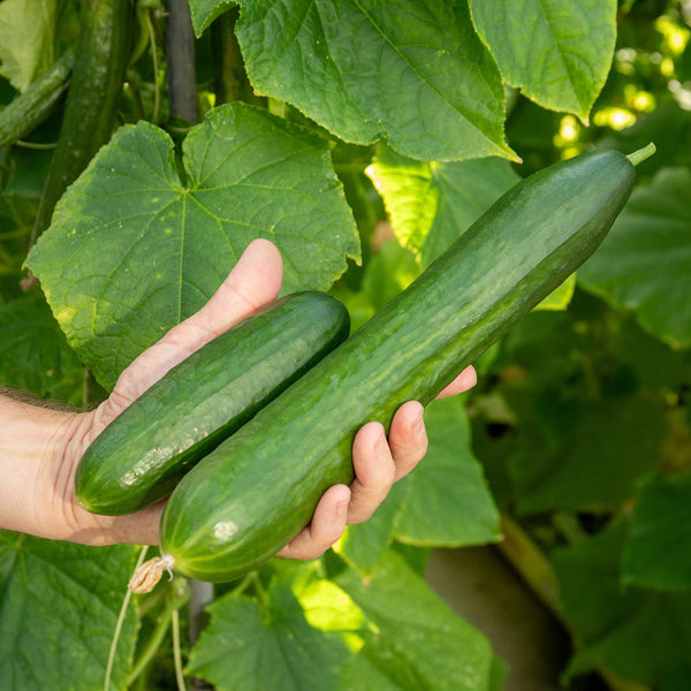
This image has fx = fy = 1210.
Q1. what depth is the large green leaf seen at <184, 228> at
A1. 0.613 m

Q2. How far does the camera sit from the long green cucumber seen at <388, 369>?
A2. 0.558 m

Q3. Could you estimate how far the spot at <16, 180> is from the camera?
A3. 0.695 m

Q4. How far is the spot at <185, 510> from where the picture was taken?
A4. 0.524 m

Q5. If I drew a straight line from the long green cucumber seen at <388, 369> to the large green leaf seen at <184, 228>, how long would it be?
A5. 0.134 m

